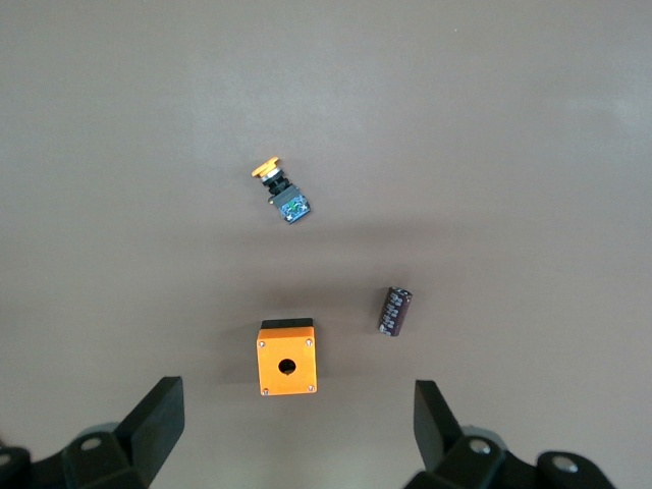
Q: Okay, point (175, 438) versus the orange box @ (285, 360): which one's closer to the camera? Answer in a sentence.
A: Point (175, 438) and the orange box @ (285, 360) differ in depth, and the closer of them is point (175, 438).
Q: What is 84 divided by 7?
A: 84 divided by 7 is 12.
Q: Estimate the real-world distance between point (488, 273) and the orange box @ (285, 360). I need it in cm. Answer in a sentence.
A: Between point (488, 273) and the orange box @ (285, 360), the distance is 30.3 centimetres.
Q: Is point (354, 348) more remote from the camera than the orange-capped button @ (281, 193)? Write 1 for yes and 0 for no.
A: 1
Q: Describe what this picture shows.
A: A few small electrical-looking parts lie spread out on a plain grey surface, with a black gripper reaching in from the bottom edge.
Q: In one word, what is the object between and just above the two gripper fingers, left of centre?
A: Box
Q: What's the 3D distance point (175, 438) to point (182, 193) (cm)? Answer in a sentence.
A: From point (175, 438) to point (182, 193) it is 41.0 centimetres.
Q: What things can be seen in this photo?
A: There is a yellow-capped button switch, an orange box with a hole, a small dark cylinder, and two black gripper fingers.
